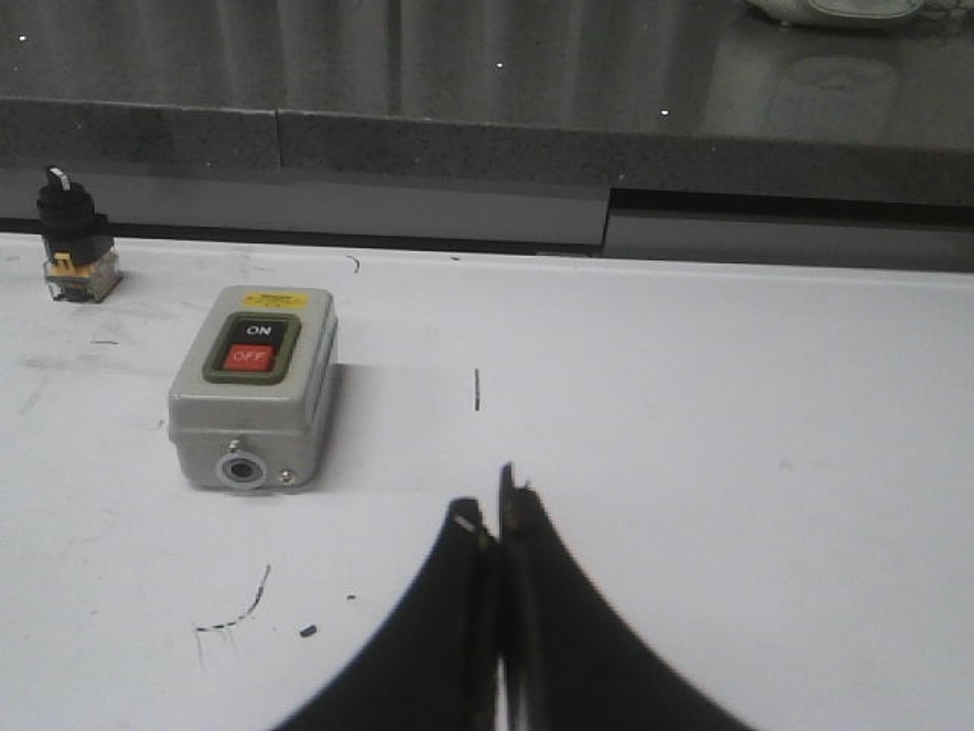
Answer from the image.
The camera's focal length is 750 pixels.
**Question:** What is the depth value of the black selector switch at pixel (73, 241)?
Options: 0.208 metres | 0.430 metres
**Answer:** 0.430 metres

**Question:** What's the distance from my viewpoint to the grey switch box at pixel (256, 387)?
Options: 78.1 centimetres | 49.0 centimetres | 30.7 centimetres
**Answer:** 30.7 centimetres

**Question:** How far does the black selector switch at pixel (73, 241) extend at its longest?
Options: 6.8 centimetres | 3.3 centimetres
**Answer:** 6.8 centimetres

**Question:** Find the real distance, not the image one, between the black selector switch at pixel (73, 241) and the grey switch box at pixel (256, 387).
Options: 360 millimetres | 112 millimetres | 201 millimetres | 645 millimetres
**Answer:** 201 millimetres

